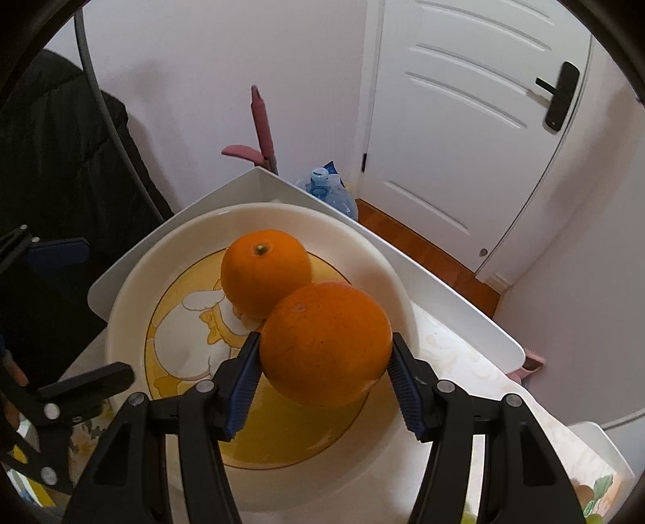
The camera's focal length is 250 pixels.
Which is nearer in depth, pixel (200, 347) or pixel (404, 88)?
pixel (200, 347)
Say how far pixel (269, 300) is from pixel (404, 88). Use centimeters.
101.2
depth of pixel (337, 97)
Use centimeters.
79.1
Identify the one closer to the camera: pixel (273, 401) or pixel (388, 102).
pixel (273, 401)
What's nearer the camera in this picture, pixel (269, 300) or pixel (383, 72)?
pixel (269, 300)
How far off is pixel (273, 401) from pixel (383, 72)? Use centimeters.
109.8
